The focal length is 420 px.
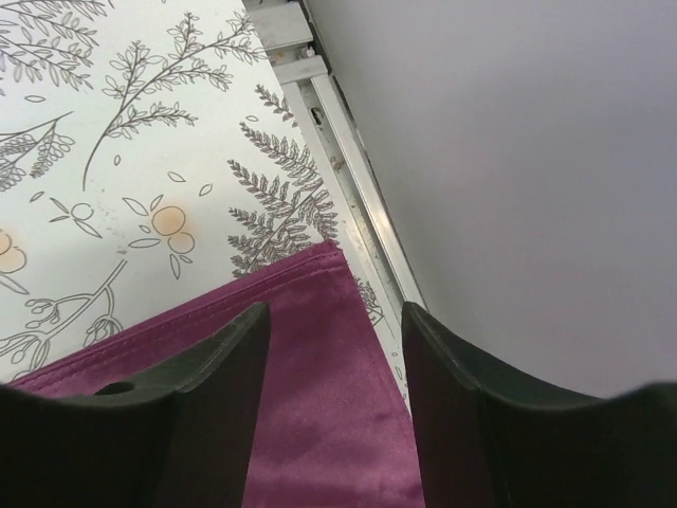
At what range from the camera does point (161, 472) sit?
6.1 cm

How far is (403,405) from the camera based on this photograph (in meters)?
0.20

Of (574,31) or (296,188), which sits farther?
(296,188)

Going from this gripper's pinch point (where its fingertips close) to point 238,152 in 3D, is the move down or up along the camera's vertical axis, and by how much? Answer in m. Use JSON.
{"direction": "up", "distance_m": 0.065}

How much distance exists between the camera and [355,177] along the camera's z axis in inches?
8.69

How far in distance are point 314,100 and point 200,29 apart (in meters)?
0.06

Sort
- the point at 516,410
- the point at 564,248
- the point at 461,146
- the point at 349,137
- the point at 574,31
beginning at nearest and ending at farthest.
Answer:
the point at 516,410 → the point at 574,31 → the point at 564,248 → the point at 461,146 → the point at 349,137

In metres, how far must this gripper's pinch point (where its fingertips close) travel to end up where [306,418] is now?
0.06

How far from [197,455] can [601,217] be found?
5.72 inches

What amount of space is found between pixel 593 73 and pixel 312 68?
0.14 m

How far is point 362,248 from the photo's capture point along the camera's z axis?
216 mm

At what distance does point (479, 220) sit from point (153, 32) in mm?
162

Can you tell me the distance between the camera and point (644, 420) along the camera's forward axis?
1.40 inches

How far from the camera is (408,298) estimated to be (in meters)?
0.23

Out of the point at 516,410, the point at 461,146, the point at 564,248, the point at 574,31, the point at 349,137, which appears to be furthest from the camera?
the point at 349,137

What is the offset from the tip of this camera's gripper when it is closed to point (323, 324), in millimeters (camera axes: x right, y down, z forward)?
(-6, 10, 36)

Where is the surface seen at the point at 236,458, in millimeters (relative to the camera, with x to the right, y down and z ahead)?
(-25, 49, 101)

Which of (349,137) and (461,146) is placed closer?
(461,146)

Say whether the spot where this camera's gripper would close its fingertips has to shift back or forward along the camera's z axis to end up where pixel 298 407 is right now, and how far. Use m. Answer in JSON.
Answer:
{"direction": "forward", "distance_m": 0.029}

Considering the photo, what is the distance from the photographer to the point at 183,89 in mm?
173

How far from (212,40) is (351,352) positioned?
151mm

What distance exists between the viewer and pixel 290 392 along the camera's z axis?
177mm

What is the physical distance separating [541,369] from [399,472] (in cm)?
8.3

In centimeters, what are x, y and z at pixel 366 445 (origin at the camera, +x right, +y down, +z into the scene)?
(1.3, 8.5, 18.9)

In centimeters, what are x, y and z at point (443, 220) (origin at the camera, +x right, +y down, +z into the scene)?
(5.3, -1.9, 21.2)

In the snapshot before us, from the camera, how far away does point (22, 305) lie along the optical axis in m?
0.14

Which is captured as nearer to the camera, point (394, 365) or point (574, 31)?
point (574, 31)
